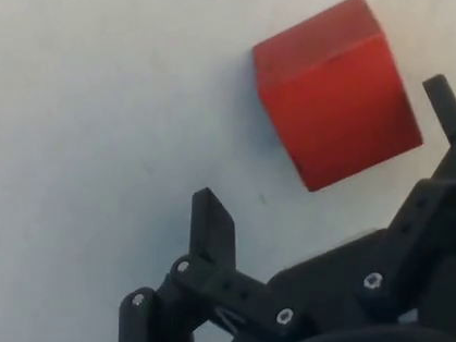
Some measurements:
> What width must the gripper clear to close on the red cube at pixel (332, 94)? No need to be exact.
To grasp the red cube at pixel (332, 94), the gripper must open about 5 cm.
